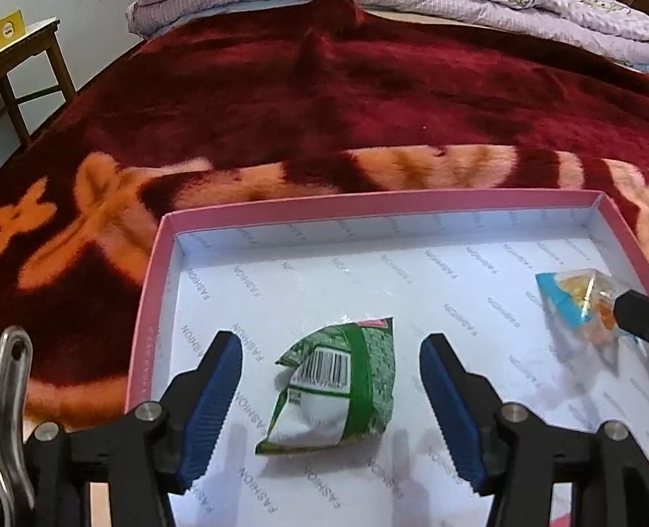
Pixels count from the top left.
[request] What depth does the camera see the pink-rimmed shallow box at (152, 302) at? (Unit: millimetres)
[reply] about 154 mm
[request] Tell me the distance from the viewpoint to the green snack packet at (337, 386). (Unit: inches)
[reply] about 5 in
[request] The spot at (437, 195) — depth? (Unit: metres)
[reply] about 0.19 m
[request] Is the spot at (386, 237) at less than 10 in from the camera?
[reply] yes
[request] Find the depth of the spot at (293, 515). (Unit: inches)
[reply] about 5 in
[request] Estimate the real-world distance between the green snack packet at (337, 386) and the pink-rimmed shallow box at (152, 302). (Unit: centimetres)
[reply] about 9 cm
